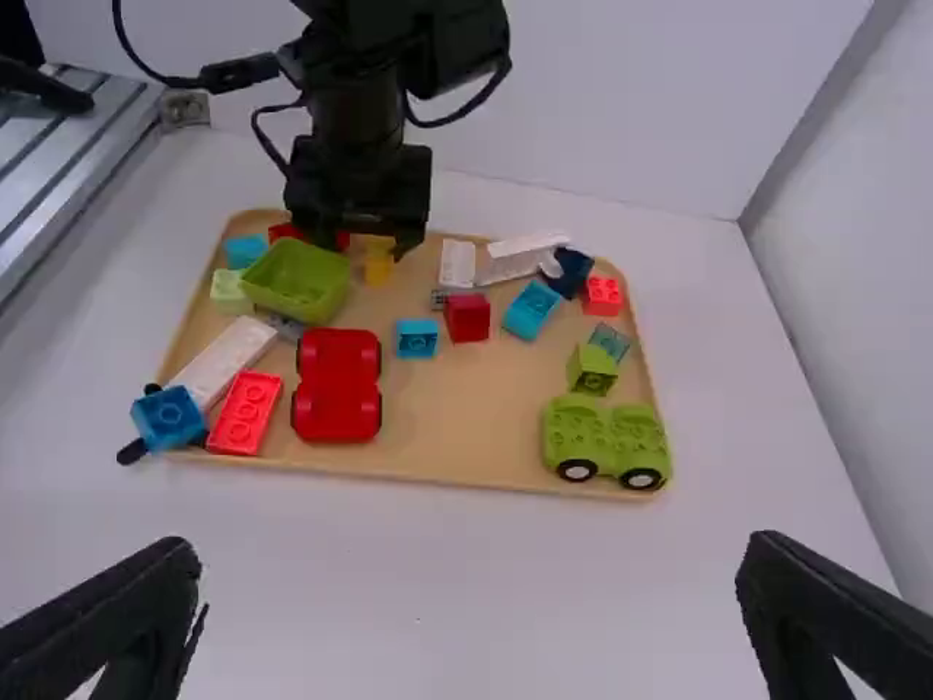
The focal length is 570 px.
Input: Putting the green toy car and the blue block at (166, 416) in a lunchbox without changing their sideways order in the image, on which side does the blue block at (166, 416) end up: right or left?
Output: left
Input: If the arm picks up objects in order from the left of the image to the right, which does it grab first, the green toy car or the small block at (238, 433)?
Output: the small block
